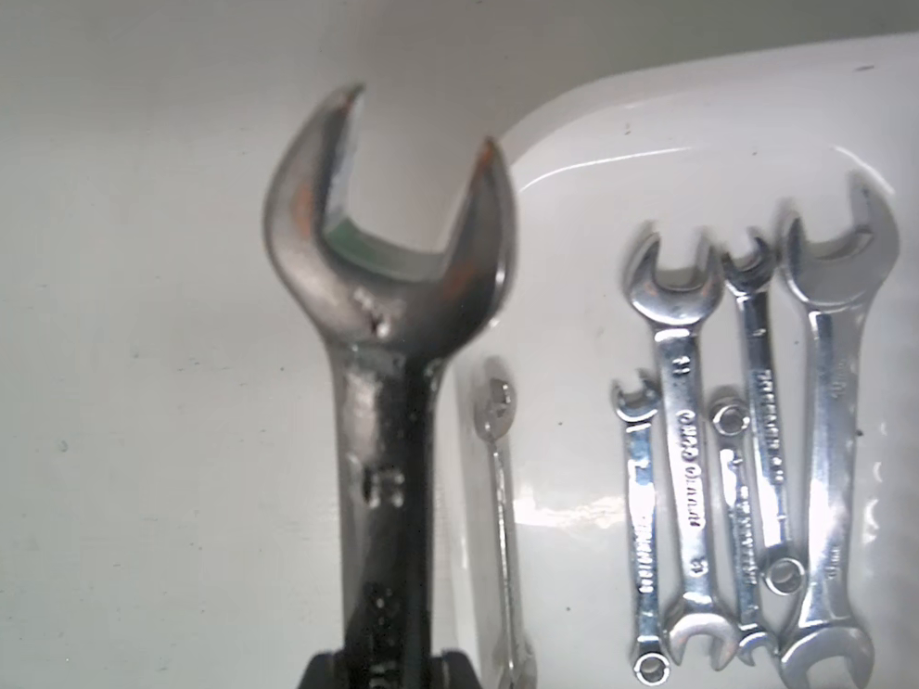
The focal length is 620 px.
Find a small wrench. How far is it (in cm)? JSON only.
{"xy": [638, 407], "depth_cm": 21.4}
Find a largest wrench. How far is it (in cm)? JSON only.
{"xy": [397, 306], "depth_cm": 7.4}
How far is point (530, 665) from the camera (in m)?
0.238
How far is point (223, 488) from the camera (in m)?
0.232
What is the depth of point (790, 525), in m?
0.221
